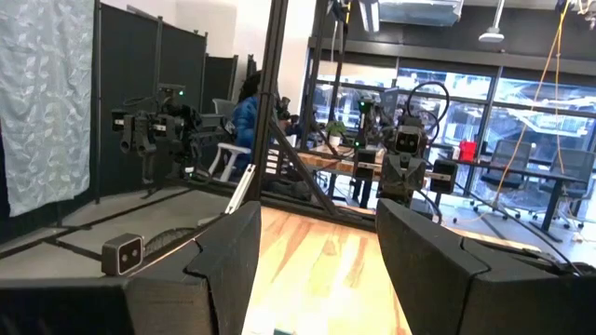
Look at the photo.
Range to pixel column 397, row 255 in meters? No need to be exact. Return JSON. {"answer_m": 0.1}
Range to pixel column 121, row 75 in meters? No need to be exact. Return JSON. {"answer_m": 2.8}
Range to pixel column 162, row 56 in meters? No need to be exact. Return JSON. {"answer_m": 3.2}
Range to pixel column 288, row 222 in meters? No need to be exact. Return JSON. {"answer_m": 0.7}
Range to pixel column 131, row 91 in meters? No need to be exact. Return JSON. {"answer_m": 2.9}
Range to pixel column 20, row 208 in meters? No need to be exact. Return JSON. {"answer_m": 2.0}
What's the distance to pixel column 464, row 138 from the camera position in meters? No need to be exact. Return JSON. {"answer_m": 4.0}
